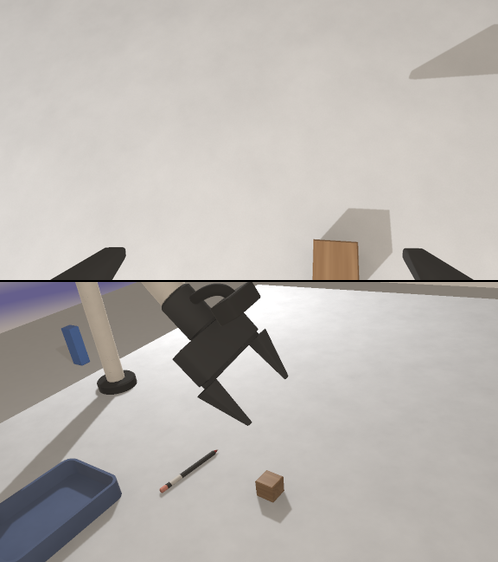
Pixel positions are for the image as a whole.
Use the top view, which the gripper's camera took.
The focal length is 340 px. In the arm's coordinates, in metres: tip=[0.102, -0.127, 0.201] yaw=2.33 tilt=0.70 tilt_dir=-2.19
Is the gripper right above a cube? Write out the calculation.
Cube: at (335, 260)
Spot straight below the gripper: (297, 277)
Error right in the image: about 0.028 m
Error up in the image: about 0.009 m
Image right, in the arm's axes = (cos(yaw), sin(yaw)) = (cos(2.33), sin(2.33)) = (-0.688, 0.725)
Image up, in the arm's axes = (-sin(yaw), cos(yaw)) = (-0.725, -0.688)
Move = error right * image right + error up * image up = 0.028 * (-0.688, 0.725) + 0.009 * (-0.725, -0.688) = (-0.026, 0.014) m
New position = tip + move = (0.102, -0.127) + (-0.026, 0.014) = (0.076, -0.113) m
Distance to move = sqrt((-0.026)^2 + 0.014^2) = 0.030 m
Lined up (within 0.02 m)? 0.030 >= 0.02, so no
